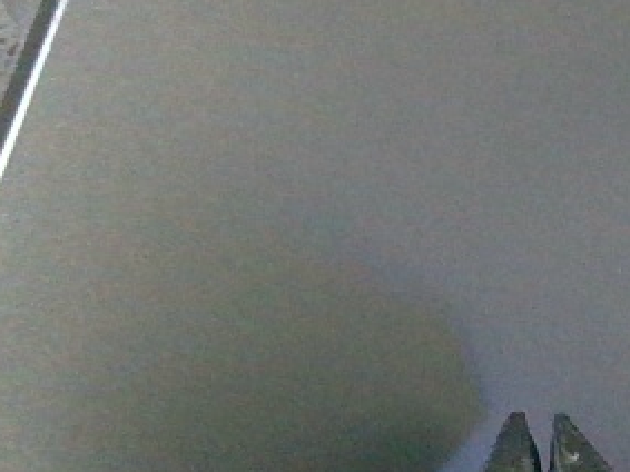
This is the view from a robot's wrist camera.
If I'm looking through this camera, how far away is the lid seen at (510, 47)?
10.8 centimetres.
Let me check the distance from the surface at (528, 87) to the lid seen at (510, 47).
0.5 centimetres.
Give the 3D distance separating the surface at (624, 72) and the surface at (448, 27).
3.1 centimetres.
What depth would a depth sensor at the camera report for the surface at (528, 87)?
10.9 centimetres.
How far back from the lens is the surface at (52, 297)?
8.3 centimetres.
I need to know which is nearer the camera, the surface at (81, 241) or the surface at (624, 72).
The surface at (81, 241).
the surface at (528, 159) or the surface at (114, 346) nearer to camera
The surface at (114, 346).
